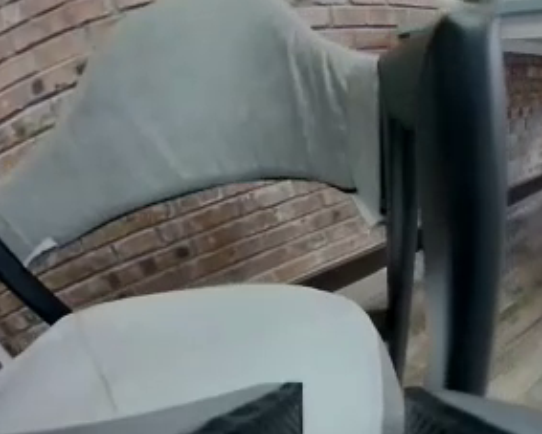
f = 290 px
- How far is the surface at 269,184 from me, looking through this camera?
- 0.764 meters
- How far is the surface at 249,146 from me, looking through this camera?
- 0.354 meters
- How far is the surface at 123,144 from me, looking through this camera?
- 0.392 meters
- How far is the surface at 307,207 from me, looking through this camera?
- 0.813 meters
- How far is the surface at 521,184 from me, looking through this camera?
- 1.051 meters
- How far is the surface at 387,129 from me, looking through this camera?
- 0.157 meters
